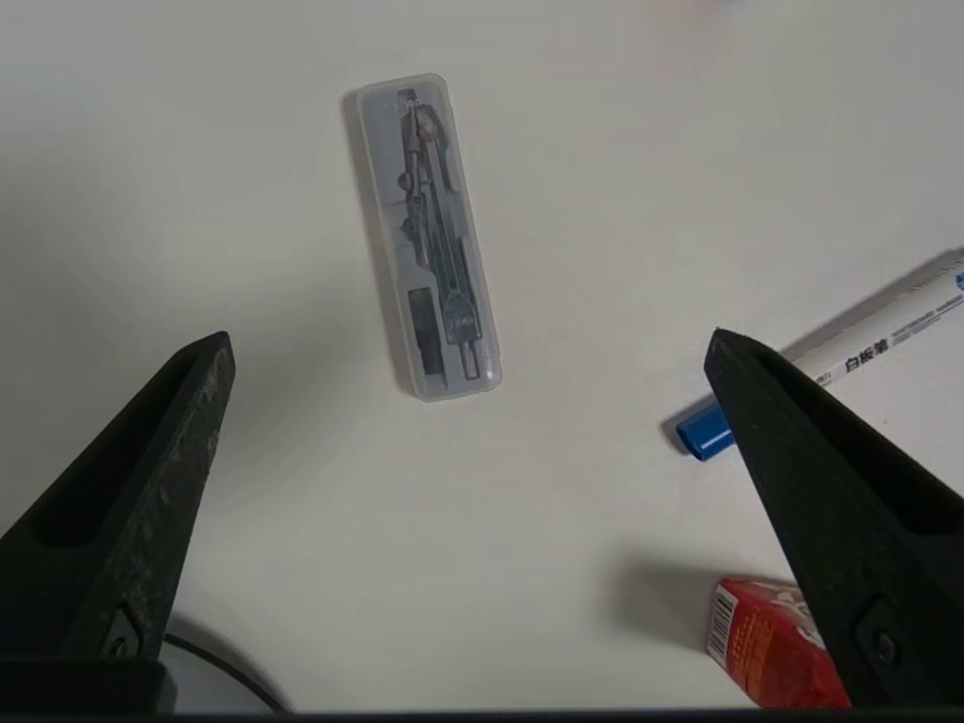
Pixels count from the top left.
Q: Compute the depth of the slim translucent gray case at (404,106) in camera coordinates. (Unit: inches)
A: 10.2 in.
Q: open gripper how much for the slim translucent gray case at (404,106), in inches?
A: 1.4 in.
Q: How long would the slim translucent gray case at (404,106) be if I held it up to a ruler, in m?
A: 0.131 m.
